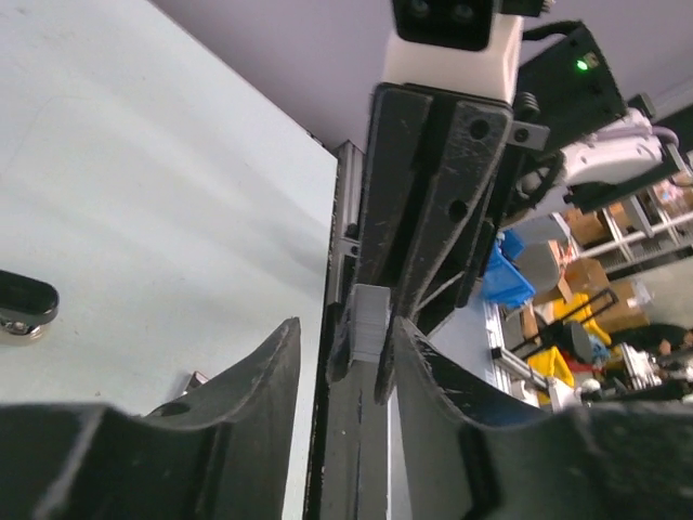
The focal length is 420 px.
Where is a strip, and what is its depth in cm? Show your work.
Pixel: (371, 321)
Edges: (367, 361), (373, 286)
Apparent size = sqrt((373 - 367)**2 + (361 - 286)**2) = 75 px
Actual size ~ 2.9 cm
Depth = focal length * actual size / apparent size = 420 * 2.9 / 75 = 16.2 cm
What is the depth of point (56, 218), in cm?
38.9
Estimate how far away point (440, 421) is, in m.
0.074
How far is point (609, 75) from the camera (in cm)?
21.0
